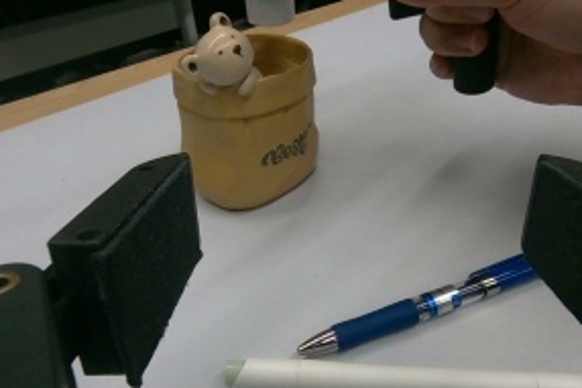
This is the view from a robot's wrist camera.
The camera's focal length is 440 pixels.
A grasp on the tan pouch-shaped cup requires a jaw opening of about 0.072 m.
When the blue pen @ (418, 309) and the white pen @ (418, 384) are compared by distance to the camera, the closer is the white pen.
